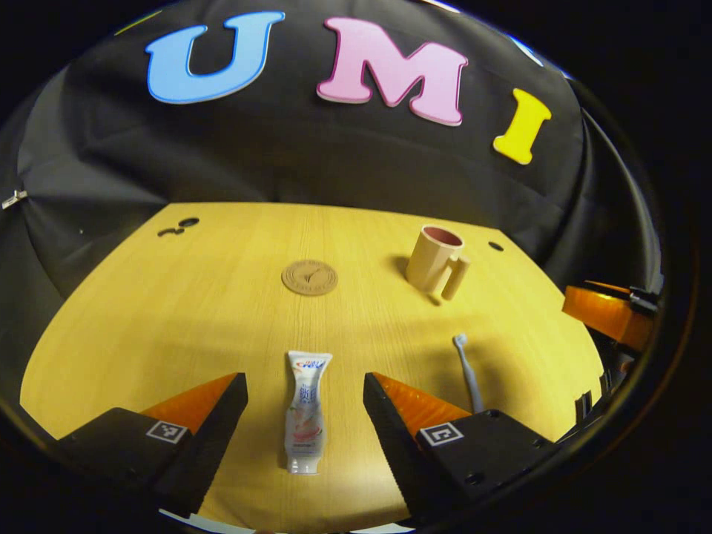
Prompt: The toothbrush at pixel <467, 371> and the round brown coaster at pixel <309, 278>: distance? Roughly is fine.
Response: about 288 mm

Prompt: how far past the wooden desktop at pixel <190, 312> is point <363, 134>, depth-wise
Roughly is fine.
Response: about 212 mm

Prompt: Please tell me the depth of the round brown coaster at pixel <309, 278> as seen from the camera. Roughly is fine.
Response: about 370 mm

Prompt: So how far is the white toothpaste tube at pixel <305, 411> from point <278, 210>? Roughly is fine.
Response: about 514 mm

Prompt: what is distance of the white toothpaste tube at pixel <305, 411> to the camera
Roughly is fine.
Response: about 183 mm

